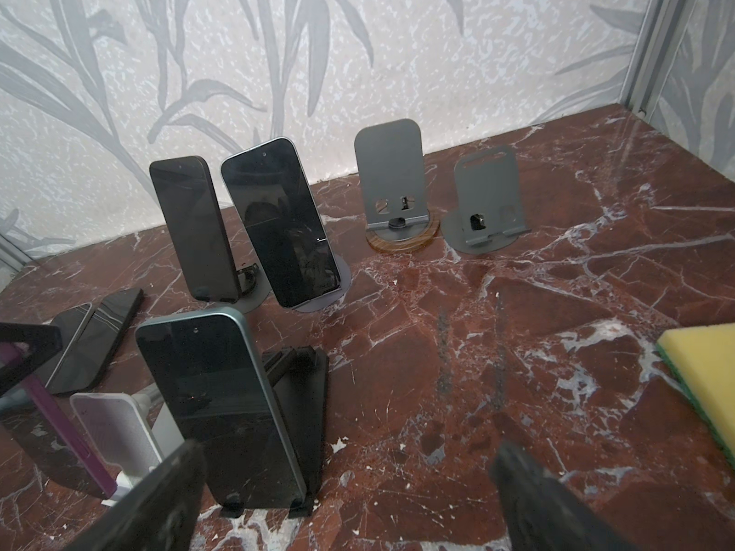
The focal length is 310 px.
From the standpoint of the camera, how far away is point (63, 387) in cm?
35.3

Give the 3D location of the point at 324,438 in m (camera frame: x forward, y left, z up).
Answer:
(0.259, 0.037, -0.128)

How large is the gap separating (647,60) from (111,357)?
80.0 centimetres

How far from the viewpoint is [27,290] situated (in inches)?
21.17

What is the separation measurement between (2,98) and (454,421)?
2.498 feet

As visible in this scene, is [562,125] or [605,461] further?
[562,125]

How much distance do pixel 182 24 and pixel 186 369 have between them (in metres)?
0.461

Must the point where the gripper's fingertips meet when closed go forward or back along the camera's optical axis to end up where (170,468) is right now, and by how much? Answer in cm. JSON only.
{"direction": "back", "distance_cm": 1.7}

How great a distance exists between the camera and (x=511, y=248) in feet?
1.133

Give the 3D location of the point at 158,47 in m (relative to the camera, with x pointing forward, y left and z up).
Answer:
(0.422, 0.297, 0.303)

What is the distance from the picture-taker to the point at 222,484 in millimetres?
212

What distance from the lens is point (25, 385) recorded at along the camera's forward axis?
17.1cm

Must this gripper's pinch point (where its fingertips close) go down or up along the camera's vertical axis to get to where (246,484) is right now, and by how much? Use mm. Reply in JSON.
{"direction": "down", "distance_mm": 85}

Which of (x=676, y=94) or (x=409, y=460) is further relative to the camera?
(x=676, y=94)

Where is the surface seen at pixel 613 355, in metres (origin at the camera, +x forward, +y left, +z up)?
(0.256, -0.189, -0.058)

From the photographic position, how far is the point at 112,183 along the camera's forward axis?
1.812 ft

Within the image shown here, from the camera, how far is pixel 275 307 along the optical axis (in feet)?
1.204

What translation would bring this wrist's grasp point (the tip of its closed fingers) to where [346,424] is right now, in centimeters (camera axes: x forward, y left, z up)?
(16.8, 1.0, -6.8)

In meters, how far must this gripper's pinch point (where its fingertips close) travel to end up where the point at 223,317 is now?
0.103

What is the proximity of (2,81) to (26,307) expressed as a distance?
0.340 m

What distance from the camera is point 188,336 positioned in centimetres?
16.9

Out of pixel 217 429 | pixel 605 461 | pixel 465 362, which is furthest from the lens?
pixel 465 362

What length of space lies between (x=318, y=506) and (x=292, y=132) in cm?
48.6

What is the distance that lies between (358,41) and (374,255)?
0.288 metres

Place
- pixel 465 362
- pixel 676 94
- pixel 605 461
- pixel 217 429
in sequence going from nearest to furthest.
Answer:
pixel 217 429, pixel 605 461, pixel 465 362, pixel 676 94

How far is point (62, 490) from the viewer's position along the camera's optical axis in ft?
0.901
